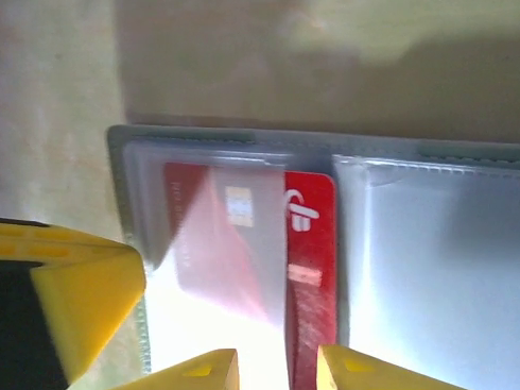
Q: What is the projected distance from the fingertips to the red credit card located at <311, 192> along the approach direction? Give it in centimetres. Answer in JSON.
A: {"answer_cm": 2.2}
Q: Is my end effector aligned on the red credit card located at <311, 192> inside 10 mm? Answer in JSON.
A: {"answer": false}
